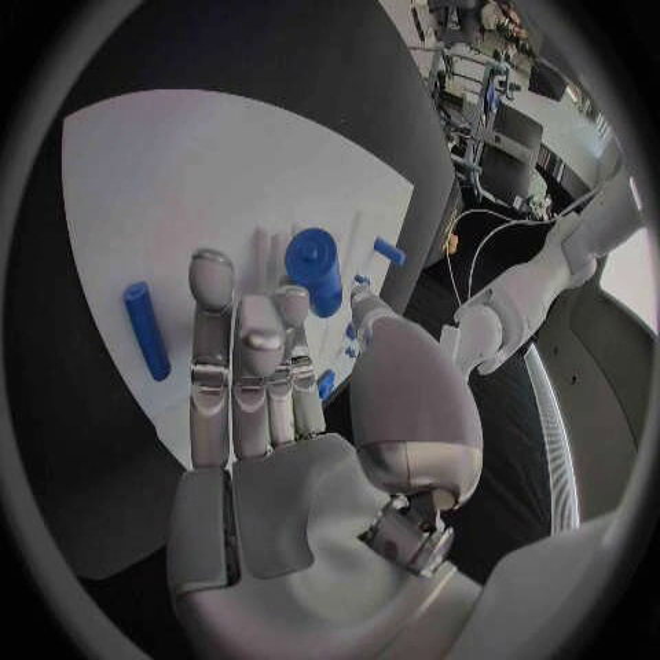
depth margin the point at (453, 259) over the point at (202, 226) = 2301 mm
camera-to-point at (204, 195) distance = 78 mm
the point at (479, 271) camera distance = 2069 mm
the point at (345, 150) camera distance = 131 mm
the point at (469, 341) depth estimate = 245 mm
